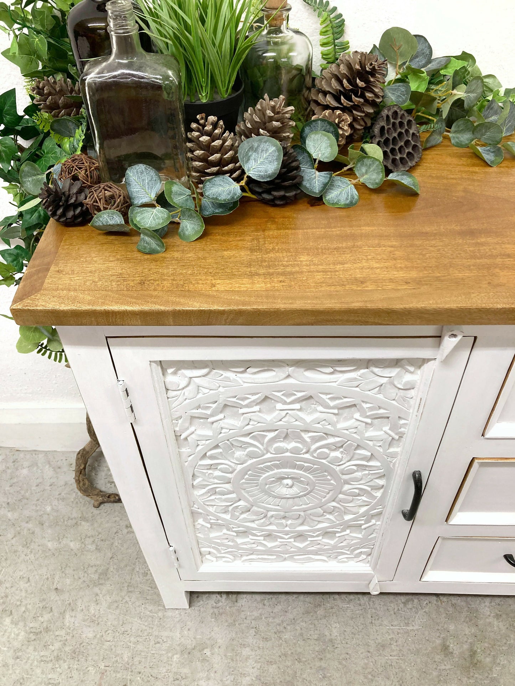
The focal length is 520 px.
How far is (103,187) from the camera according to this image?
1.97 feet

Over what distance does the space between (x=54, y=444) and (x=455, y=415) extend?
1089 millimetres

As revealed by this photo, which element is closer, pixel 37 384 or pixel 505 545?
pixel 505 545

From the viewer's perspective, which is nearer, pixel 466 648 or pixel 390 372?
pixel 390 372

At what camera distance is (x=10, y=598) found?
111 centimetres

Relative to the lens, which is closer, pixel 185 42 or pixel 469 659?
pixel 185 42

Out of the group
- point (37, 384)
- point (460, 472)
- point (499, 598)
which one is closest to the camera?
point (460, 472)

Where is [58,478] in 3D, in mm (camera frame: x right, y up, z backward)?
(-508, -348, -1337)

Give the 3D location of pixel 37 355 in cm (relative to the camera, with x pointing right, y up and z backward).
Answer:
(-51, -3, -122)

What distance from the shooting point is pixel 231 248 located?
592 mm

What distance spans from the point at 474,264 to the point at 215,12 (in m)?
0.41

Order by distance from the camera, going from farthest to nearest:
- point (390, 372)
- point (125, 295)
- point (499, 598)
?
point (499, 598) > point (390, 372) > point (125, 295)

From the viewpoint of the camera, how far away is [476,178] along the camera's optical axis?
68 cm

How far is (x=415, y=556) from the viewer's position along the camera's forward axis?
920mm

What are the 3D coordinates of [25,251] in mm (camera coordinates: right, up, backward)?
(-369, 146, -832)

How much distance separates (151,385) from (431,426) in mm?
369

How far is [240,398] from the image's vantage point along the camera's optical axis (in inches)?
26.5

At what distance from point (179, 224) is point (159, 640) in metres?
0.85

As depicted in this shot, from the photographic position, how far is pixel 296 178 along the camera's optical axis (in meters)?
0.62

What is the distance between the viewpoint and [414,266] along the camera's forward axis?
1.85ft

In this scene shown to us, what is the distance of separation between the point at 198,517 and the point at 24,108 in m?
0.72

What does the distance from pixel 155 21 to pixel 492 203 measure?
46 cm

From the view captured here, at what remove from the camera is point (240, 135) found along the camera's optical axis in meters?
0.62
